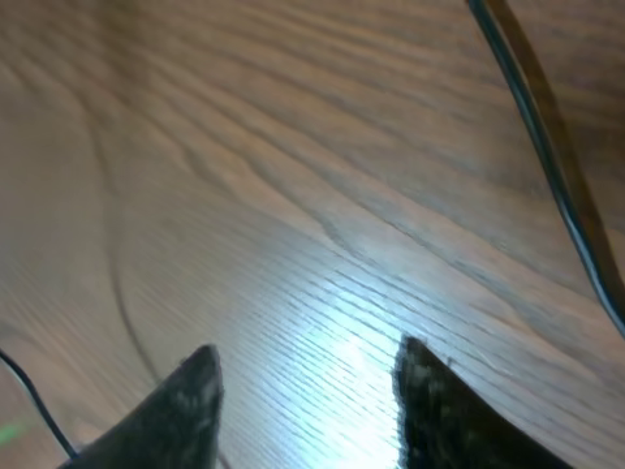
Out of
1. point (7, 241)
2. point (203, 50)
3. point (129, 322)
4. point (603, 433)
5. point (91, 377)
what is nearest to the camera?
point (603, 433)

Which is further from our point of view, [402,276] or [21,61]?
[21,61]

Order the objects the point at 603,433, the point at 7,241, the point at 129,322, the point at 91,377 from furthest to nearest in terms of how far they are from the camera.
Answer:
the point at 7,241 → the point at 91,377 → the point at 129,322 → the point at 603,433

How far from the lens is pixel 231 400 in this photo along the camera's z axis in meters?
0.232

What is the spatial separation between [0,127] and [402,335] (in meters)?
0.335

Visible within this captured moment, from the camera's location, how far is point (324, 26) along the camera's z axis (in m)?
0.183

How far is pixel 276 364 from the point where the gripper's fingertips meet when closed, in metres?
0.125

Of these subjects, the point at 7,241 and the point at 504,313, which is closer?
the point at 504,313

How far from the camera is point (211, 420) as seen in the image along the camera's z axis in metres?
0.093

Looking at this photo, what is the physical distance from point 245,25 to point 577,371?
0.202 meters

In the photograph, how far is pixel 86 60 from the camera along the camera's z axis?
26.0cm

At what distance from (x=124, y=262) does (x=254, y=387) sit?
0.379 feet

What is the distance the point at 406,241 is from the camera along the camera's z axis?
0.176 m

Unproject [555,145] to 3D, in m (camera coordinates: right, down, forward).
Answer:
(0.084, -0.031, 0.148)

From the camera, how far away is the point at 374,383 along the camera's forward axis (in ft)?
0.624

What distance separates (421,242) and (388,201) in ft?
0.071

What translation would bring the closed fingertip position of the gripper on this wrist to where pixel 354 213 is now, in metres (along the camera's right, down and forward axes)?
(0.022, -0.044, 0.091)

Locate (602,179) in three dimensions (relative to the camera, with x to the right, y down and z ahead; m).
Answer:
(0.096, -0.018, 0.143)

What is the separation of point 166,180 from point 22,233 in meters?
0.164

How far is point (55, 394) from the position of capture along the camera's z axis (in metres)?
0.319

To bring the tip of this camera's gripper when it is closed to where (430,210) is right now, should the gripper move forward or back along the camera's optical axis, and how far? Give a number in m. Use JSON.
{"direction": "forward", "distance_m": 0.075}

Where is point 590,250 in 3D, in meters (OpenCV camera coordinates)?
(0.094, 0.006, 0.146)

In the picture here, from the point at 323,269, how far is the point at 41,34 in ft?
0.844

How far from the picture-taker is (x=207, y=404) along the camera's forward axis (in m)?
0.088

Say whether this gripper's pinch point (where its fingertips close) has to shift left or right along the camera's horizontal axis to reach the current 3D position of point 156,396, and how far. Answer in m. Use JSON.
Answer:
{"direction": "left", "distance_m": 0.023}

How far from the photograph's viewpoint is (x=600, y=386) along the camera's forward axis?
0.490 feet
